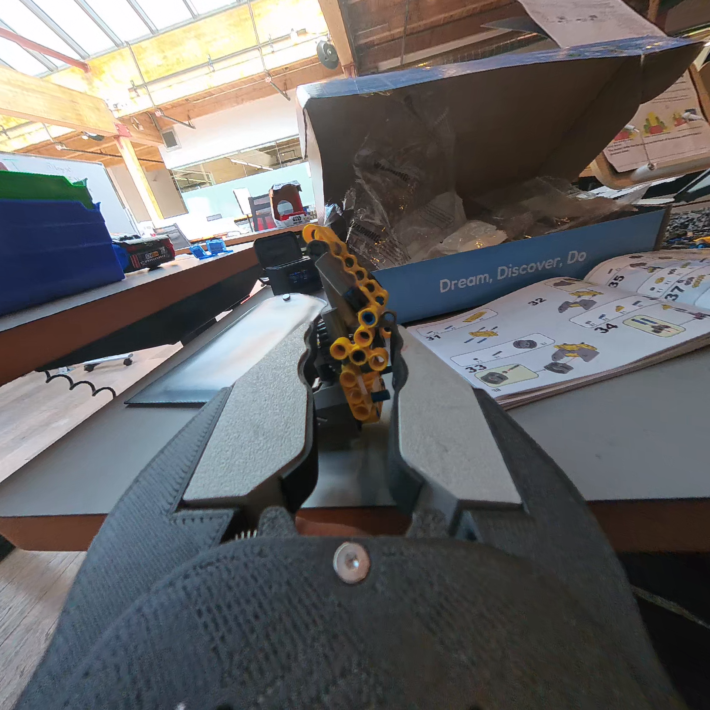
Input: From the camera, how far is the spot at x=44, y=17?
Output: 404.6 centimeters
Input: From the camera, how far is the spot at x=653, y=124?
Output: 52.4 centimeters
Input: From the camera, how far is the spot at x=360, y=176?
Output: 26.0 centimeters
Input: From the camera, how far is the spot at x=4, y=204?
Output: 29.3 centimeters
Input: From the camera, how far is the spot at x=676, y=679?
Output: 15.5 centimeters
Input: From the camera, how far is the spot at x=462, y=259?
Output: 26.5 centimeters
